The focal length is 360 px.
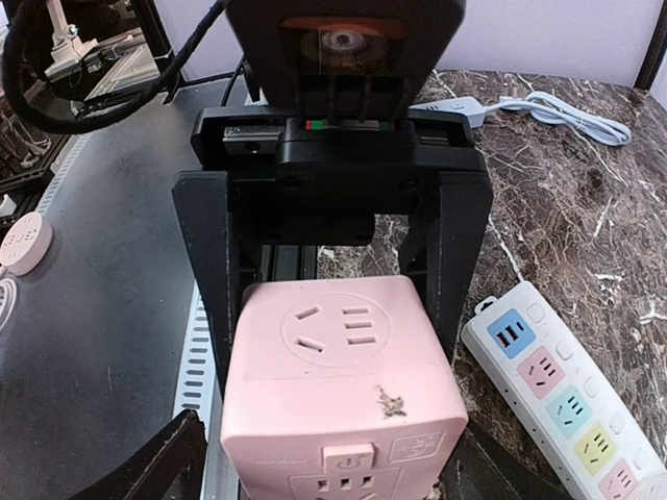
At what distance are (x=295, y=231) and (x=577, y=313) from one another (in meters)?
0.302

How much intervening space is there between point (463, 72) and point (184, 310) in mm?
568

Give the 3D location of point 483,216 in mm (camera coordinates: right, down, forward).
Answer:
(51, -11, 106)

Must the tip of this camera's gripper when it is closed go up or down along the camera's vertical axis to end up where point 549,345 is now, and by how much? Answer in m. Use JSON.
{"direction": "down", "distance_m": 0.026}

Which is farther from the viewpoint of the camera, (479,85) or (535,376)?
(479,85)

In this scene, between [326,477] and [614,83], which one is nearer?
[326,477]

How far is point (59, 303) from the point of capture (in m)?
0.365

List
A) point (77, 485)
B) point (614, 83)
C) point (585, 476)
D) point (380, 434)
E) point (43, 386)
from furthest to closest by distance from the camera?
point (614, 83), point (43, 386), point (77, 485), point (585, 476), point (380, 434)

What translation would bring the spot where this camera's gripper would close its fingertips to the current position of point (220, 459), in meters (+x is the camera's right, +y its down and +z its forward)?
(-0.087, 0.123, 0.163)

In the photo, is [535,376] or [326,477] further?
[535,376]

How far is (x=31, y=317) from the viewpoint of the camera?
0.359 meters

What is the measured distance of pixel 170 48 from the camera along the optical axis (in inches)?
22.34

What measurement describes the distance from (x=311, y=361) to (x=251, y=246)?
6.3 centimetres

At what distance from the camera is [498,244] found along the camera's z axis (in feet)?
1.124

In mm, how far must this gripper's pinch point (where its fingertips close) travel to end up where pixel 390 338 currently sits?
33

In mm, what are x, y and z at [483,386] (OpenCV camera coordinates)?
(135, 115, 268)

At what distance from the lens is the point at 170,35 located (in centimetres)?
54.8

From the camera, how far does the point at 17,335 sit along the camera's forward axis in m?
0.345

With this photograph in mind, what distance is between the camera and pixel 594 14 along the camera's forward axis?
17.24 inches

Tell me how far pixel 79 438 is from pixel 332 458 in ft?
1.149

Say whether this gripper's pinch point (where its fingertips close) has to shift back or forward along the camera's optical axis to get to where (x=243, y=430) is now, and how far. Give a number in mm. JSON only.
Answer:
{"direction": "back", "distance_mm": 23}

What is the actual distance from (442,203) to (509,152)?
389 millimetres

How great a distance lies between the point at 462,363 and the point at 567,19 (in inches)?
25.72

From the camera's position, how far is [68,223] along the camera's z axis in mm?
443

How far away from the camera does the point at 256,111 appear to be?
0.114 meters

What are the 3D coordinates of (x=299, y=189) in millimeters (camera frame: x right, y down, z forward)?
(-9, -22, 126)

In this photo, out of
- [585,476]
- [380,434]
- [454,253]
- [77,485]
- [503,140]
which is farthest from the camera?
[503,140]
